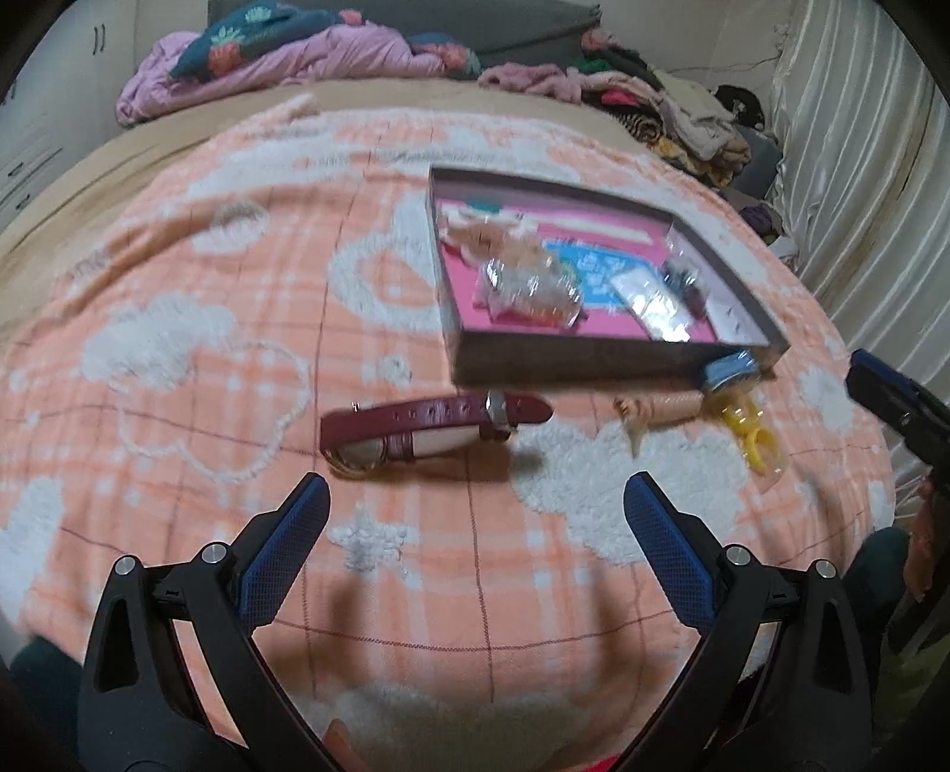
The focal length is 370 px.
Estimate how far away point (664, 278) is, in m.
0.30
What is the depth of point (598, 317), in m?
0.25
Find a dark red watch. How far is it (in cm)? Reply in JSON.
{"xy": [428, 425], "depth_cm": 14.4}
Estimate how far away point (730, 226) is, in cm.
52.3
